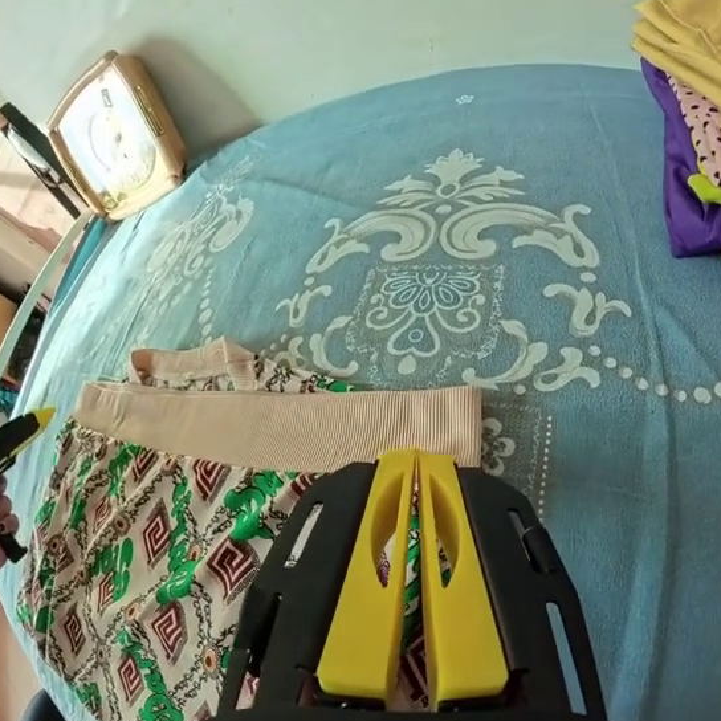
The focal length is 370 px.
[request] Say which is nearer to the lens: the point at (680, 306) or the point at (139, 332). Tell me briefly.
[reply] Looks like the point at (680, 306).
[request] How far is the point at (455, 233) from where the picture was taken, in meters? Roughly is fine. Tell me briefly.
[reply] The camera is 0.29 metres from the point at (455, 233).
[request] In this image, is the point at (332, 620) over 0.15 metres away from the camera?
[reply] no
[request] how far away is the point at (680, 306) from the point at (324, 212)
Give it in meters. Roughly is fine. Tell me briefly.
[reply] Roughly 0.33 metres in a straight line.
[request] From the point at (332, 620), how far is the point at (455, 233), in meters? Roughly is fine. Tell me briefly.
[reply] About 0.29 metres, straight-line.
